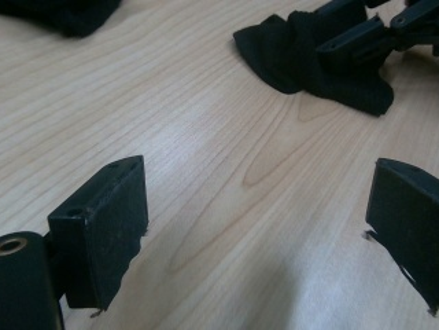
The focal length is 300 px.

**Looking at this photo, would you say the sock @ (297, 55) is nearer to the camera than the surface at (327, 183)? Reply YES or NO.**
NO

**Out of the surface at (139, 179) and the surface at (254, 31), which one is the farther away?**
the surface at (254, 31)

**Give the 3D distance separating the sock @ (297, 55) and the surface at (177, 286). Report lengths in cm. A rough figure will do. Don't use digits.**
fourteen centimetres

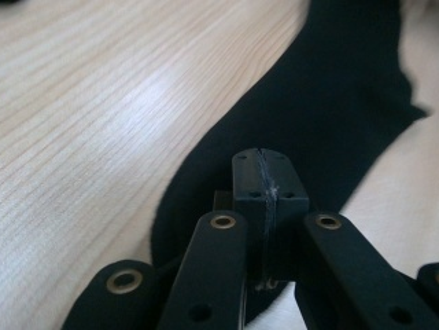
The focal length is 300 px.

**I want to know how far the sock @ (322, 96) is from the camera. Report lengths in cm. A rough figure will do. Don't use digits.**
sixteen centimetres

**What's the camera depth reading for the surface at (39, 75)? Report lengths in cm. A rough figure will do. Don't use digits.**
thirteen centimetres

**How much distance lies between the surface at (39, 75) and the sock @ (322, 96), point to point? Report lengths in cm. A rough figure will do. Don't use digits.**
fourteen centimetres

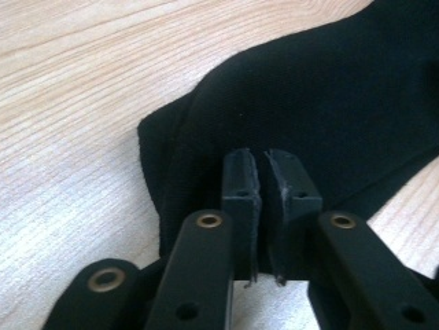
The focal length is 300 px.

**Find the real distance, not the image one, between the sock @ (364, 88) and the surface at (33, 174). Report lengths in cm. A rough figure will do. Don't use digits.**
fourteen centimetres

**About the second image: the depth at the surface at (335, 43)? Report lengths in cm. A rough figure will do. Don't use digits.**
eighteen centimetres

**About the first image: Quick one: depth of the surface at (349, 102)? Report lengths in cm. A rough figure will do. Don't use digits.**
eighteen centimetres

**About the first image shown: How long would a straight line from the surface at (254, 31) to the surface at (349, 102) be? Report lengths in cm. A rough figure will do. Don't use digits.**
eight centimetres

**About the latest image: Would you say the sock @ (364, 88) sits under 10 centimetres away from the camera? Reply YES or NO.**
NO

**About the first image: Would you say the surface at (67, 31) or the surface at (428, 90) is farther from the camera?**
the surface at (428, 90)

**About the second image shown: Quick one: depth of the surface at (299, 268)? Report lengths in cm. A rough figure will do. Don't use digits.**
eight centimetres

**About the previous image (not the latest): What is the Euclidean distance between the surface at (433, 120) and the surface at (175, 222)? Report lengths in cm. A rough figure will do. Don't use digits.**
seventeen centimetres

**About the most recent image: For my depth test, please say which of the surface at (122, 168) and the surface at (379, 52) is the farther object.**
the surface at (379, 52)

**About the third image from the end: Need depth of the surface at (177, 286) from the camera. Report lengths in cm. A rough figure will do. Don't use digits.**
eleven centimetres

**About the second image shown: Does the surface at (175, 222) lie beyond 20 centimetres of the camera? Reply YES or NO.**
NO

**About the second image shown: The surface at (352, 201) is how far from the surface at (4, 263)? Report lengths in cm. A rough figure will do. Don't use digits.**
fourteen centimetres

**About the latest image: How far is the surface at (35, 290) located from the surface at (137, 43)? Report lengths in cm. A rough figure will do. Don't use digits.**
eleven centimetres

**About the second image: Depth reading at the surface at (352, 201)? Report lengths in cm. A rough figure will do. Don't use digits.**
fourteen centimetres

